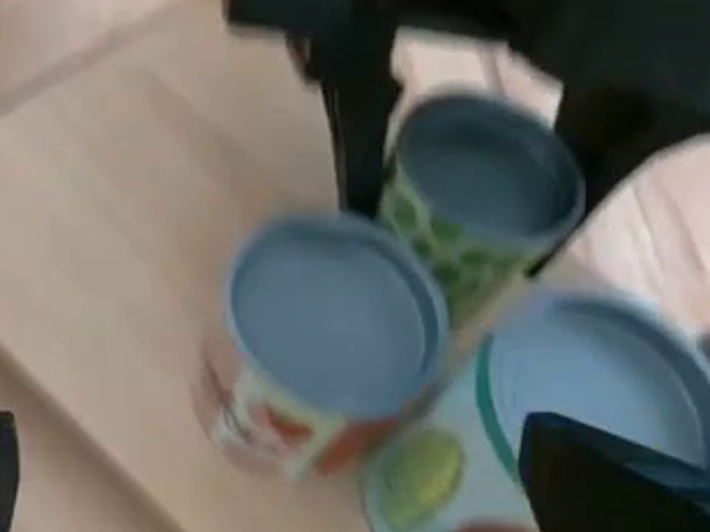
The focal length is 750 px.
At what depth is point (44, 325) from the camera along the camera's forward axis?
9.15 inches

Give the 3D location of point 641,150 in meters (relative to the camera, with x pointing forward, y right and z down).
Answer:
(0.254, 0.087, -0.035)

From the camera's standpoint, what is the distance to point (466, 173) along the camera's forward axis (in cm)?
26.4

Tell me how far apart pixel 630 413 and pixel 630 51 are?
87 millimetres

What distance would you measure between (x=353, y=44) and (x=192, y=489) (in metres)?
0.139

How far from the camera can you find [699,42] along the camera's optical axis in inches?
7.26

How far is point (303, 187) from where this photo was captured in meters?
0.301

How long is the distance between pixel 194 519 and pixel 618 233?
28.4 centimetres

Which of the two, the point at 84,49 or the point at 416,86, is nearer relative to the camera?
the point at 84,49

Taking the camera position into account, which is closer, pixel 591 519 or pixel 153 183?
pixel 591 519

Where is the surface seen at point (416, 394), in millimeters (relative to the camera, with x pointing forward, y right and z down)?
(203, 15, 35)

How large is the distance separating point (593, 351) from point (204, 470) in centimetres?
11.7

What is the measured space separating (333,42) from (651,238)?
10.52 inches

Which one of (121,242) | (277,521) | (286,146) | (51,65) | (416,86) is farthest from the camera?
(416,86)

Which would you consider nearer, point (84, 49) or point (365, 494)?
point (365, 494)

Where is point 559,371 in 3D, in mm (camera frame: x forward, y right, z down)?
(197, 50, 27)

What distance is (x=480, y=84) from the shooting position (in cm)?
44.3

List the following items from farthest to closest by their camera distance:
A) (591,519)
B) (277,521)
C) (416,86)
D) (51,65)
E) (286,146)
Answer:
(416,86) > (51,65) > (286,146) > (277,521) > (591,519)

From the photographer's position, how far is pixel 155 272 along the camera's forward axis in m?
0.258

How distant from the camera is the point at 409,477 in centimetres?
20.7

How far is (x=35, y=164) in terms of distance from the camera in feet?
0.861

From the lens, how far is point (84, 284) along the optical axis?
0.245 m

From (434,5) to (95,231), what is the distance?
0.134 m
